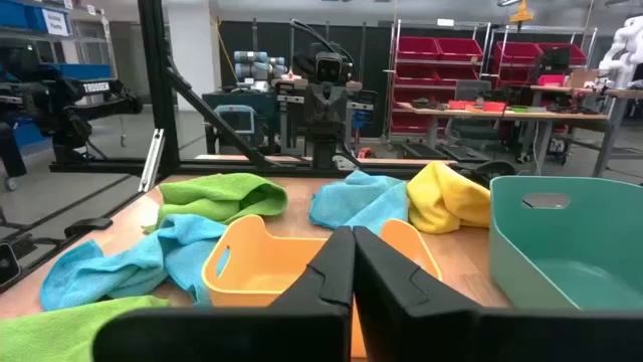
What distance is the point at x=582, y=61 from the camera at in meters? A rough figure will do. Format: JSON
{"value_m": 3.9}
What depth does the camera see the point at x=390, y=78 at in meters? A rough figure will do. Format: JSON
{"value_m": 4.4}
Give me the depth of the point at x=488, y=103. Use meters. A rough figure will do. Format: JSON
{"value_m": 3.1}
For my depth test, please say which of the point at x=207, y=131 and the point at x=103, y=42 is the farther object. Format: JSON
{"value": "point at x=103, y=42"}
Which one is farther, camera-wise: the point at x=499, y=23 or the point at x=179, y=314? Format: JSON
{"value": "point at x=499, y=23"}
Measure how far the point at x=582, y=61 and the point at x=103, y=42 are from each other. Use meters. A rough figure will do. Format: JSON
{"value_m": 6.0}
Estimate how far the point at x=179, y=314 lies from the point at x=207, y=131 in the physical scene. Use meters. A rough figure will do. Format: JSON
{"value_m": 3.0}
